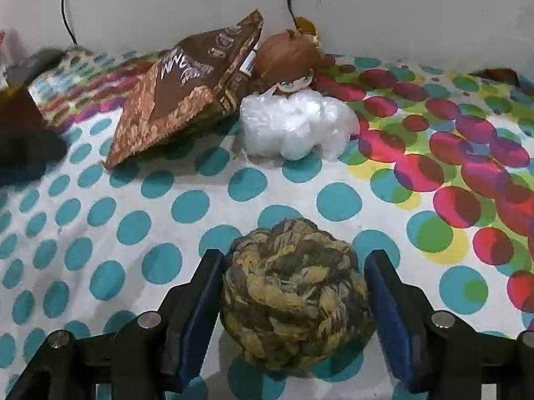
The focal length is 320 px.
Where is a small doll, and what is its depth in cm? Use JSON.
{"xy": [288, 57], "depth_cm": 18.6}
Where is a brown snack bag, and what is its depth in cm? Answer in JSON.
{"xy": [198, 83], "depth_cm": 17.0}
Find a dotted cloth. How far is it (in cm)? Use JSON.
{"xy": [460, 175], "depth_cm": 17.3}
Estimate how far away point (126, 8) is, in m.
0.34
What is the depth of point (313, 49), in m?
0.19
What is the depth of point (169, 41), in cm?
35.4
